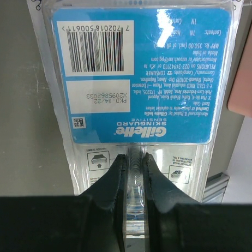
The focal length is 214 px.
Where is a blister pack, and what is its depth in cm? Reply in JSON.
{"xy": [140, 71], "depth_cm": 10.3}
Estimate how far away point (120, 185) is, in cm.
9.0
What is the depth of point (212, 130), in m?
0.121
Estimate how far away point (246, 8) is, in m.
0.514
